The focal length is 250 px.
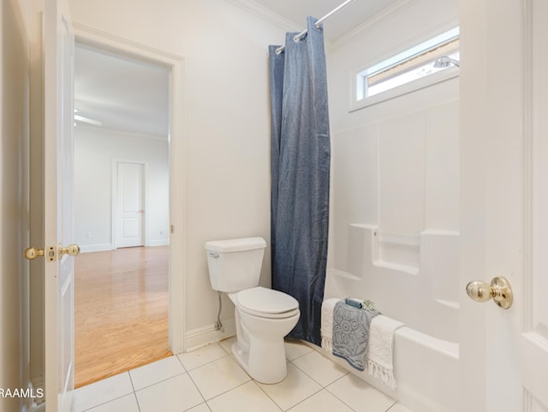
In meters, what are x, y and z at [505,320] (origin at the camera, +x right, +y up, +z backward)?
(0.47, -0.24, -0.53)

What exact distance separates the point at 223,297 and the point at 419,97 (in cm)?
208

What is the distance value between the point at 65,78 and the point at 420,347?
210 centimetres

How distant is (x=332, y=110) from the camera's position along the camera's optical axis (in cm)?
248

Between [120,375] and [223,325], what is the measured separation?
699mm

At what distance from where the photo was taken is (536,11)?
44 centimetres

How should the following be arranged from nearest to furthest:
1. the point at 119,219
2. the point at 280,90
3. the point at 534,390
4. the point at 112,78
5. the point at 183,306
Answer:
the point at 534,390 < the point at 183,306 < the point at 280,90 < the point at 112,78 < the point at 119,219

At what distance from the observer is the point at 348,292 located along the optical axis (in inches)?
85.6

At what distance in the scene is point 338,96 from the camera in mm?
2427

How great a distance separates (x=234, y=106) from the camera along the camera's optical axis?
1.96 meters

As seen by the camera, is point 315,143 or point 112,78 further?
point 112,78

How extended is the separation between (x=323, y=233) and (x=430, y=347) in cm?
84

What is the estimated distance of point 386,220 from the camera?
2.01 m

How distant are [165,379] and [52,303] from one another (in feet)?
3.05

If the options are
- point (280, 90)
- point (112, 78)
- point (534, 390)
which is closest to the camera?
point (534, 390)

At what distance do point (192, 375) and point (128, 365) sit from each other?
1.47ft

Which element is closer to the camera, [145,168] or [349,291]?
[349,291]

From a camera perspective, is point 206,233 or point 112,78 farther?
point 112,78

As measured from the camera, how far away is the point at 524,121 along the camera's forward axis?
1.55ft

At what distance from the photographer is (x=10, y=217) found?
944mm

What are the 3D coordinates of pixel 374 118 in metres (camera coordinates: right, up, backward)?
(0.84, 0.74, -2.12)

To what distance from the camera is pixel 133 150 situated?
5501 mm

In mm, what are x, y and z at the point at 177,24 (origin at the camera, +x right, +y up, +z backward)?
(-672, 1258, -1705)
